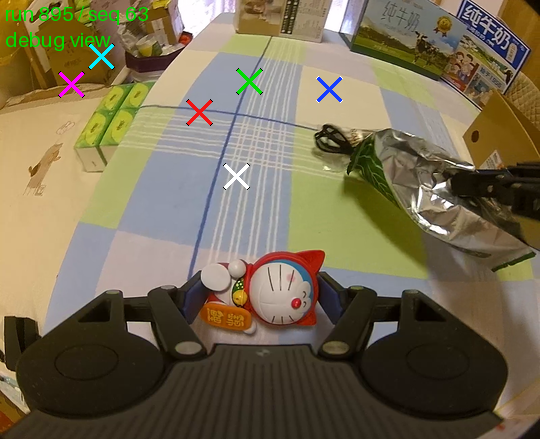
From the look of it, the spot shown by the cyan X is 63.5cm from the camera.
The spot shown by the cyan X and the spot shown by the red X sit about 77.4cm from each other.
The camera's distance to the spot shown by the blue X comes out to 34.2cm.
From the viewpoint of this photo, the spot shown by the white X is 23.6cm away.
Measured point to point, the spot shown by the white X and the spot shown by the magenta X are 98.2cm apart.
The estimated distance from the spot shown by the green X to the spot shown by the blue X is 12.3cm.
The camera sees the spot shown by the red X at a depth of 27.6cm.
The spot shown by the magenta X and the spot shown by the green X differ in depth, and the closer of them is the spot shown by the green X.
